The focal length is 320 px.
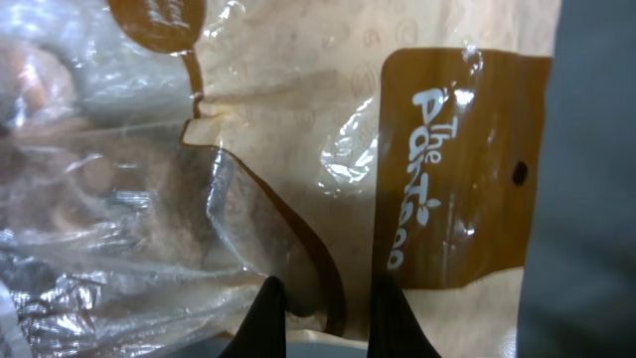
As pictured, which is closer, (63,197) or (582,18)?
(582,18)

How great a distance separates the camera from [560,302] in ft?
0.367

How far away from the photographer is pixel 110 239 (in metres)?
0.114

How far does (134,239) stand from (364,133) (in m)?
0.088

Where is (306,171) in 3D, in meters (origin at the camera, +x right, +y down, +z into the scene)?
(-0.004, -0.003, 0.102)

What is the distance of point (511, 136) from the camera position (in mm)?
101

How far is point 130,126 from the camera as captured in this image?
0.113m

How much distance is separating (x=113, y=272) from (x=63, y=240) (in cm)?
2.2

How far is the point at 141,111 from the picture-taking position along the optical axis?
4.42 inches

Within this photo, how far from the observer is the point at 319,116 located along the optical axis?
0.334 ft

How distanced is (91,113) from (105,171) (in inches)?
0.84

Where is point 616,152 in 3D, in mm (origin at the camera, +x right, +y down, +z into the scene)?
(95, -9, 102)

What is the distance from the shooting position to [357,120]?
101mm

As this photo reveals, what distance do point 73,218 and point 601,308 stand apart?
18.8cm

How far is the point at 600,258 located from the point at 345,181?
9.2 cm

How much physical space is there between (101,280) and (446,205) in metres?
0.121

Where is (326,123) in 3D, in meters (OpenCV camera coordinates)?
(0.002, -0.018, 0.102)

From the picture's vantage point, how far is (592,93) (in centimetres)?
9.9

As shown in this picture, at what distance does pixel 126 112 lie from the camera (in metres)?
0.113
